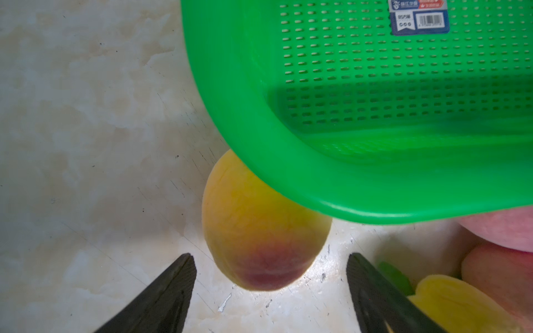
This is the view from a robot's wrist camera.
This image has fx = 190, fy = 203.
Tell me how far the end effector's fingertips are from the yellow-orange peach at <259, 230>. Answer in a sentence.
The distance from the fingertips to the yellow-orange peach at <259, 230> is 1.1 inches.

